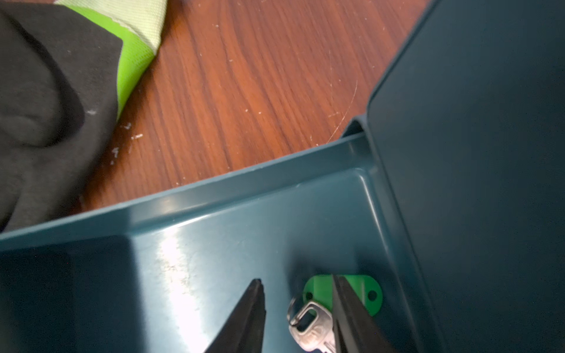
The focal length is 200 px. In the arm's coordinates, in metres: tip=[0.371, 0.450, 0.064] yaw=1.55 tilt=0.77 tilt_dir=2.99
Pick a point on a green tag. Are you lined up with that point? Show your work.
Green tag: pixel (318, 289)
Going straight down, the gripper lands at: (281, 276)
Offset right in the image: about 0.020 m
Offset up in the image: about -0.005 m
Image right, in the arm's axes = (cos(yaw), sin(yaw)) = (cos(1.55), sin(1.55)) = (0.021, 1.000)
Image up, in the arm's axes = (-sin(yaw), cos(yaw)) = (-1.000, 0.021)
Move = offset right * image right + offset up * image up = 0.020 * (0.021, 1.000) + (-0.005) * (-1.000, 0.021) = (0.005, 0.020) m
New position = tip + move = (0.371, 0.450) + (0.005, 0.020) = (0.376, 0.470) m
Length of the move = sqrt(0.005^2 + 0.020^2) = 0.021 m
Lined up (within 0.02 m)? 0.021 >= 0.02, so no
